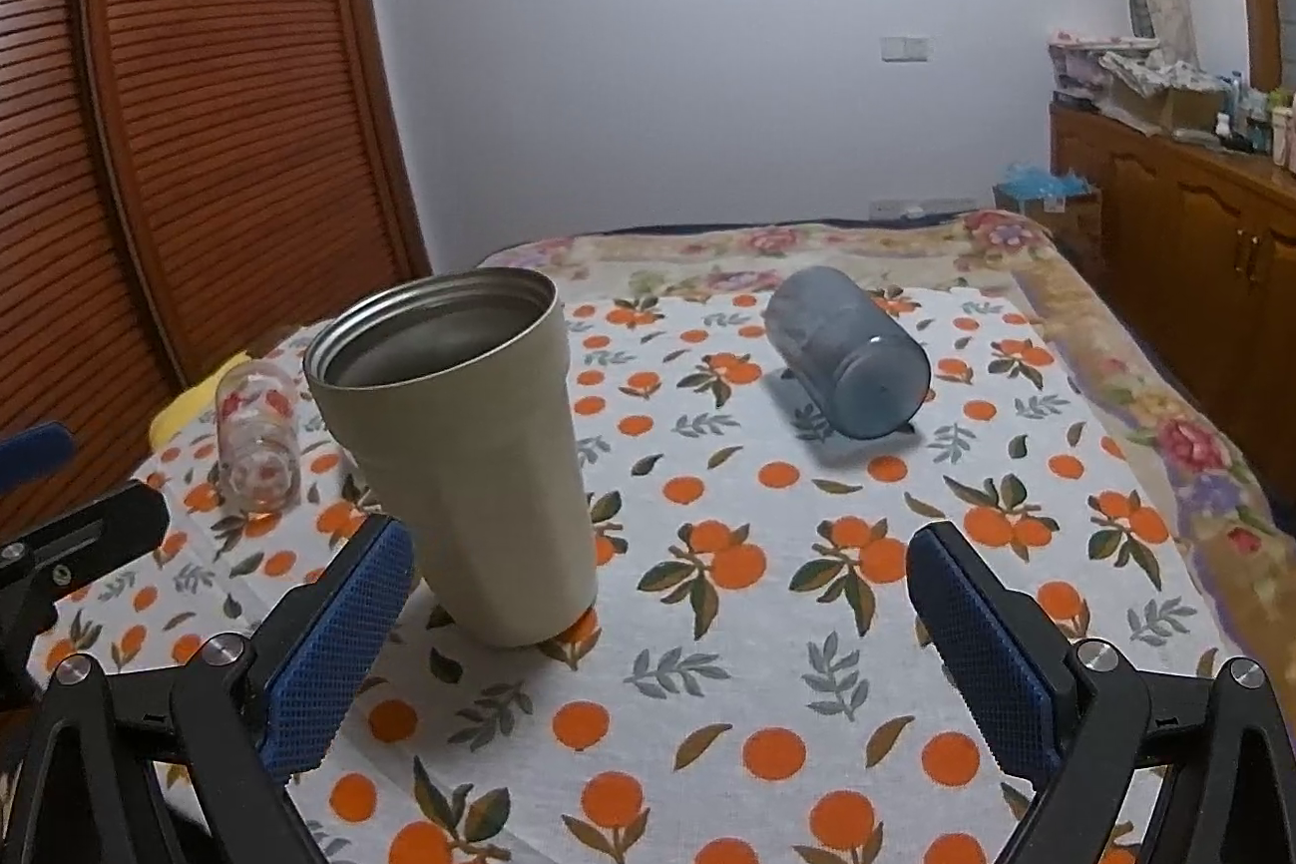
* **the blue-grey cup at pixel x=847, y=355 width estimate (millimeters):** 62
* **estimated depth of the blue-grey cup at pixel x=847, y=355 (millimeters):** 294
